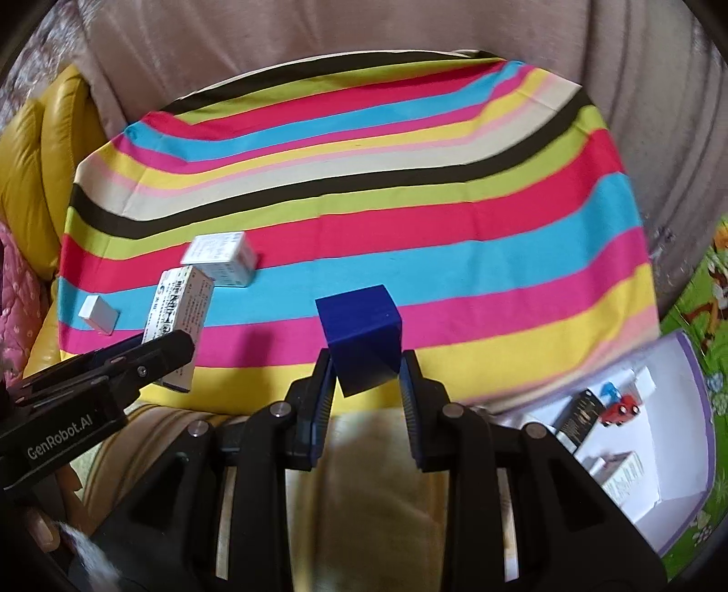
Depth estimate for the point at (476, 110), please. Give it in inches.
16.1 in
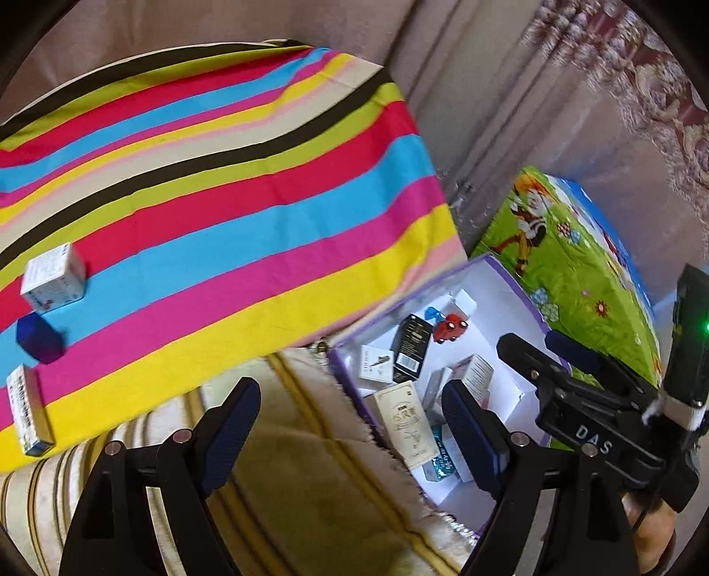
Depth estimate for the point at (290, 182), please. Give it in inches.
12.3 in
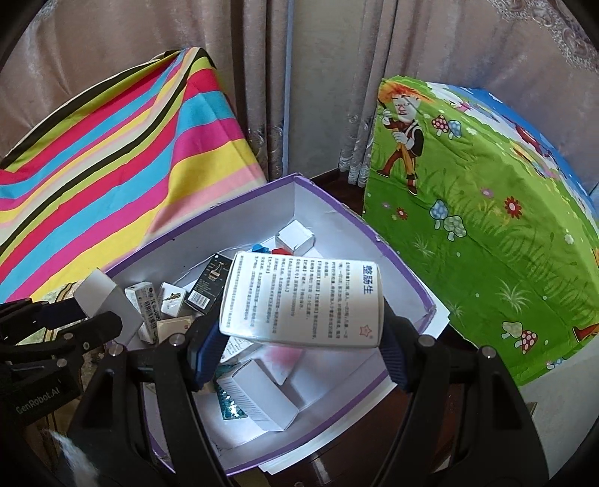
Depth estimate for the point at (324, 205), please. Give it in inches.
11.3 in
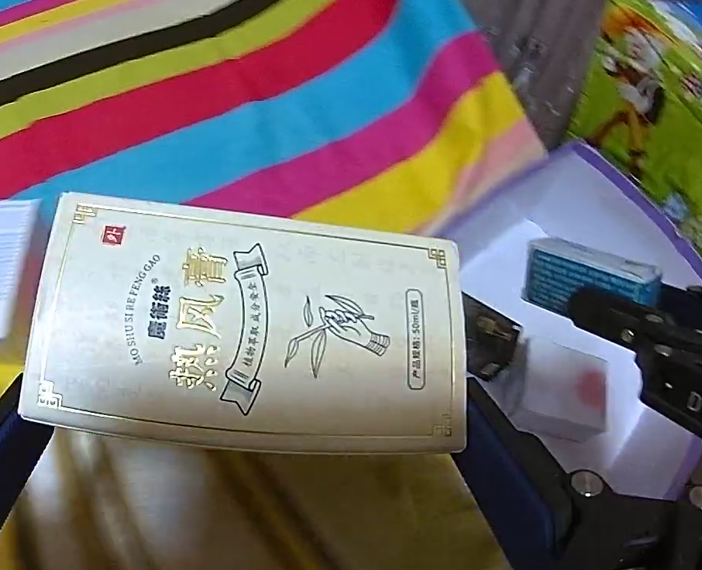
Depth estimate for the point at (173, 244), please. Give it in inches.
3.5 in
